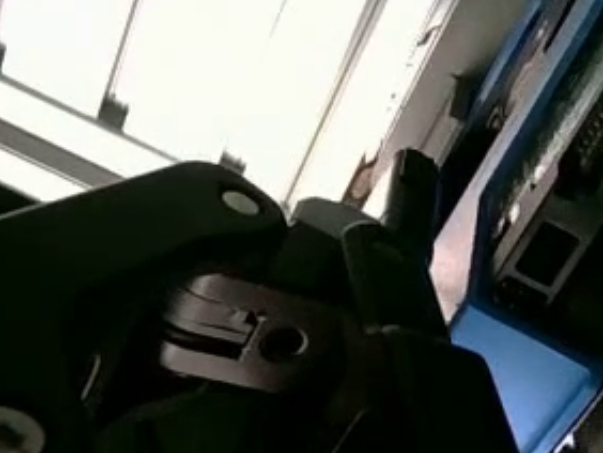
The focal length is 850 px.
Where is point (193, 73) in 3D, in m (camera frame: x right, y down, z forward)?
(-0.031, -0.046, 0.273)

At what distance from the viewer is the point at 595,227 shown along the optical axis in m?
0.102

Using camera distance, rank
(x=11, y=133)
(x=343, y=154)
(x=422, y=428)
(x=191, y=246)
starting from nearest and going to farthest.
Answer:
(x=422, y=428)
(x=191, y=246)
(x=343, y=154)
(x=11, y=133)

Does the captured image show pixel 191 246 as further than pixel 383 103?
No

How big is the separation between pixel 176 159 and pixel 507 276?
189 millimetres

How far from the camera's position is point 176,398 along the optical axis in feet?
0.370

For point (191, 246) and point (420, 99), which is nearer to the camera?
point (191, 246)

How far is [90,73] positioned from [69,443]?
0.735ft

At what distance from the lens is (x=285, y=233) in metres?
0.116

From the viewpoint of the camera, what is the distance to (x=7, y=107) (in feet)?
0.951

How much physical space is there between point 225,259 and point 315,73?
167mm

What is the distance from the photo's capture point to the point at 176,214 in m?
0.104

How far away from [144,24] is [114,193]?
0.176 meters

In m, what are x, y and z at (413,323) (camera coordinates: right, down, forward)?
(0.014, 0.012, 0.102)

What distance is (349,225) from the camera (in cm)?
12.5

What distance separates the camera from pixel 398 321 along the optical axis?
101mm

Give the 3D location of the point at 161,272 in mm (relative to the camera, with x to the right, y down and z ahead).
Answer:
(-15, 5, 96)

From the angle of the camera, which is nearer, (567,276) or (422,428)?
(422,428)

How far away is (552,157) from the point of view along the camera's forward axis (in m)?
0.109

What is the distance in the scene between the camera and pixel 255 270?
0.110m

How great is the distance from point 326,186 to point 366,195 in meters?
0.013

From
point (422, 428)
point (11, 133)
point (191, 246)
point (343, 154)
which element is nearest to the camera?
point (422, 428)

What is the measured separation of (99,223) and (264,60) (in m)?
0.176
